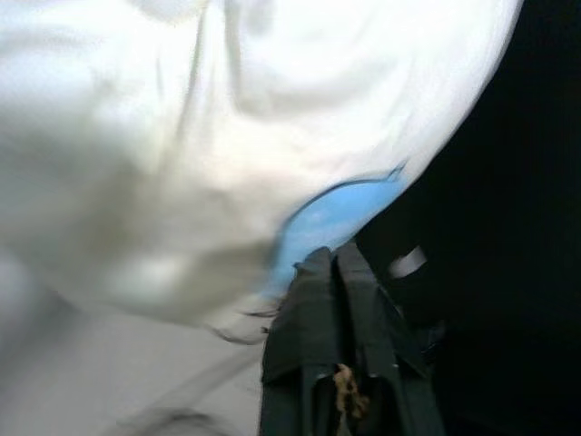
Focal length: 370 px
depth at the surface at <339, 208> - 12 cm.
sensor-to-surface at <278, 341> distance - 7 cm.
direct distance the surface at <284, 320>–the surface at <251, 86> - 6 cm.
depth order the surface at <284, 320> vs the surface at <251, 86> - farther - The surface at <251, 86>.
